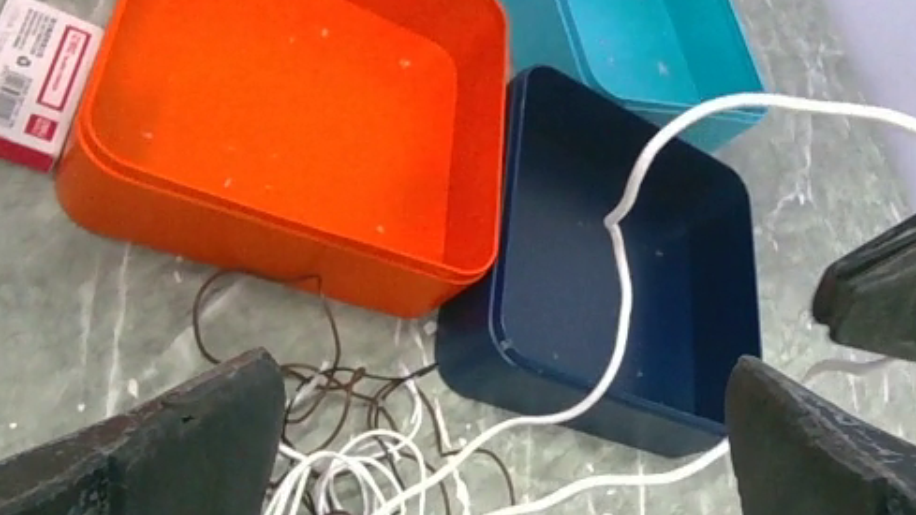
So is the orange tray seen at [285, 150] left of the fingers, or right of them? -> In the photo, the orange tray seen at [285, 150] is found to the left of the gripper.
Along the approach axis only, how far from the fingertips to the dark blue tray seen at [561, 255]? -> The approach depth from the fingertips to the dark blue tray seen at [561, 255] is about 23.5 centimeters.
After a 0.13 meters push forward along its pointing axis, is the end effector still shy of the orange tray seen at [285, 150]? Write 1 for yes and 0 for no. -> 1
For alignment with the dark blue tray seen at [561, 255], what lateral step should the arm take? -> The arm's lateral step to align the jaws with the dark blue tray seen at [561, 255] is 2.0 centimeters right.
